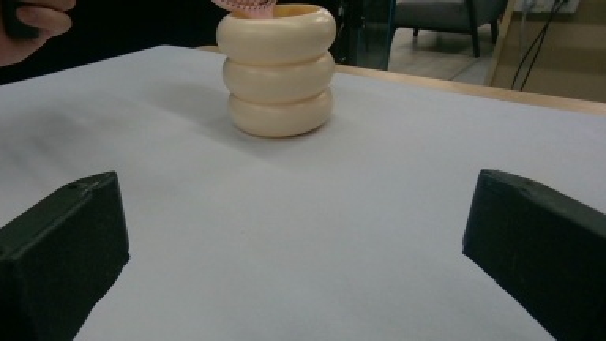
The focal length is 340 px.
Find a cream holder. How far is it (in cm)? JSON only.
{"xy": [280, 62], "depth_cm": 27.4}
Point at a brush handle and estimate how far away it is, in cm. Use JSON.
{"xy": [21, 32], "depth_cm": 29.0}
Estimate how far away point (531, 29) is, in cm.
118.2
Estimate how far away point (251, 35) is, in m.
0.262
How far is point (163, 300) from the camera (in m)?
0.174
